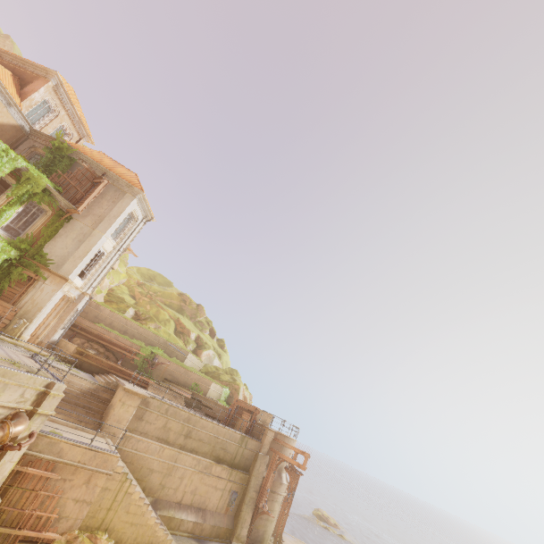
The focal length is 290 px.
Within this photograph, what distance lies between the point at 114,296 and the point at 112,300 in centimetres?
143

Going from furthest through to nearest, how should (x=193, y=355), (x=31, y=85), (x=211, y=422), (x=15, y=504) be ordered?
(x=193, y=355), (x=31, y=85), (x=211, y=422), (x=15, y=504)

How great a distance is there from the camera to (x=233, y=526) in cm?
1864

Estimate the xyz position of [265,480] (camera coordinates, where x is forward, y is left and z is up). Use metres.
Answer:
(20.54, 0.50, -15.09)

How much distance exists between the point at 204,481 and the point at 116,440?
22.0 feet

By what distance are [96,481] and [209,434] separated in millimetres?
7459

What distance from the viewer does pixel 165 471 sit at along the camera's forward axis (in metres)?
16.7

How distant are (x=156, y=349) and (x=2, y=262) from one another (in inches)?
503

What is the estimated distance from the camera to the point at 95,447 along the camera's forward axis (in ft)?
41.1

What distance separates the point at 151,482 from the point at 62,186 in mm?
19733

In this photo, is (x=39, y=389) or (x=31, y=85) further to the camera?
(x=31, y=85)

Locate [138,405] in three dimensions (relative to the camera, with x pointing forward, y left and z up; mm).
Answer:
(15770, 7483, -7473)

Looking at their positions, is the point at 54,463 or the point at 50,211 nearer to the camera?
the point at 54,463

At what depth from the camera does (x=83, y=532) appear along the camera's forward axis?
11.9m

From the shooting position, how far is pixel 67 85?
897 inches

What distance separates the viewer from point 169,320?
3421cm

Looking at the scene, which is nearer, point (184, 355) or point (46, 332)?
point (46, 332)

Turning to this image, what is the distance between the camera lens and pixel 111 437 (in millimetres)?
14799

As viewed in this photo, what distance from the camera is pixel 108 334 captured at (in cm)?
2331

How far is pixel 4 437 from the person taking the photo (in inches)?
364

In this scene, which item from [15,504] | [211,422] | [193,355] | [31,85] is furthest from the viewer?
[193,355]

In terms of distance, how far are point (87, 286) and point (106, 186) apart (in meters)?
7.78

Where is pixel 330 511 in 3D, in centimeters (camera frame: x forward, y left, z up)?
(5859, -1204, -4948)
